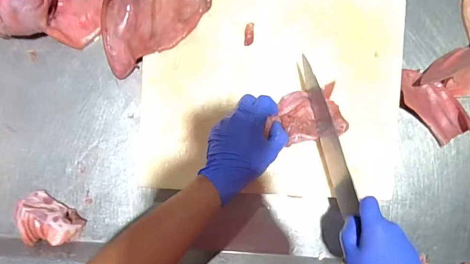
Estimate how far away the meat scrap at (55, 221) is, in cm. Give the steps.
Opposite edges: (15, 220), (85, 220)
Physical size ≈ 9.9 cm
Size in the image = 85 - 15 = 70 px
Focal length ≈ 350 px
Distance from the camera = focal length * physical size / size in the image = 350 * 9.9 / 70 = 49.5 cm
